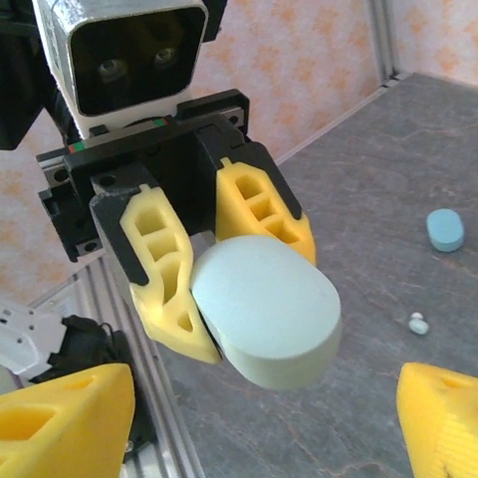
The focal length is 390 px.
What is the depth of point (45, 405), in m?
0.07
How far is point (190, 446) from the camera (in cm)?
46.7
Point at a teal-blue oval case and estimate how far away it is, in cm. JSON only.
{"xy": [446, 230], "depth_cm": 50.2}
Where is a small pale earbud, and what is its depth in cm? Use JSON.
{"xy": [420, 323], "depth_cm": 45.0}
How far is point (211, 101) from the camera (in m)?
0.18
